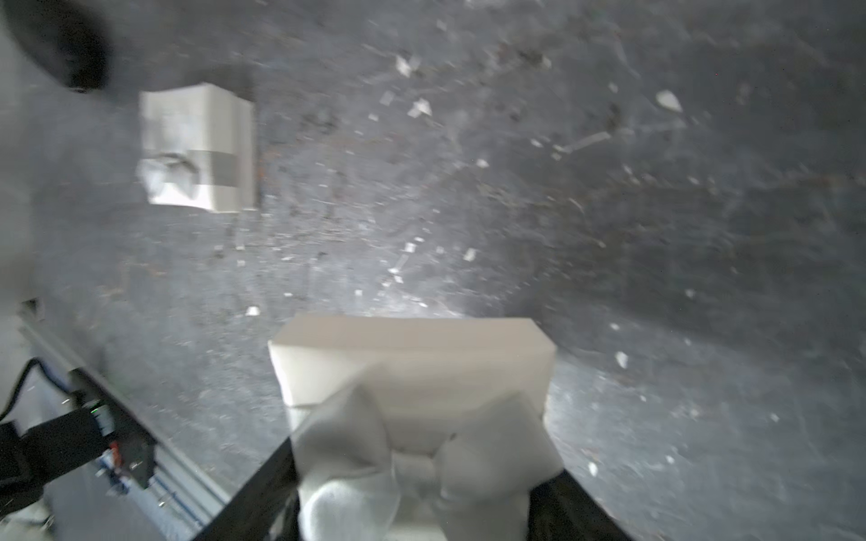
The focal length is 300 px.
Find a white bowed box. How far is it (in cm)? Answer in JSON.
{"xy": [196, 166], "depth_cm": 19.6}
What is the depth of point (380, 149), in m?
0.181
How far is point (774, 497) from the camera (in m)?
0.125
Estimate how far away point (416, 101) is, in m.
0.168
